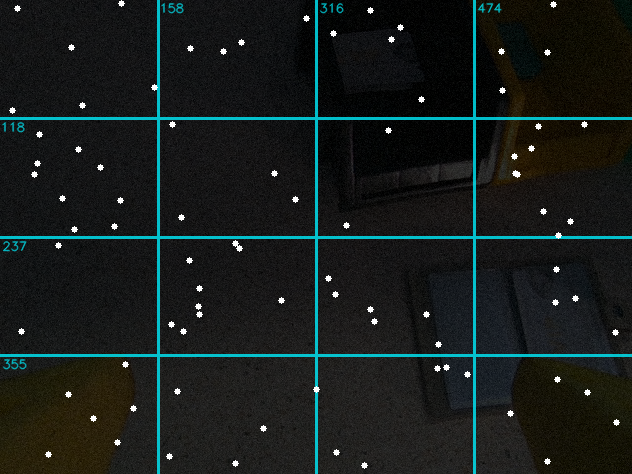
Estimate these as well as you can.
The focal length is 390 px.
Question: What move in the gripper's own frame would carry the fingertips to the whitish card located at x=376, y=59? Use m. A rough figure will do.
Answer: Right by 0.05 m, then up by 0.06 m, then forward by 0.30 m

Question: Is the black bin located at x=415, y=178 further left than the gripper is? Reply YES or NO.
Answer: NO

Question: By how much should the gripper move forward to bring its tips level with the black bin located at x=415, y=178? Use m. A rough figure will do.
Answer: 0.20 m

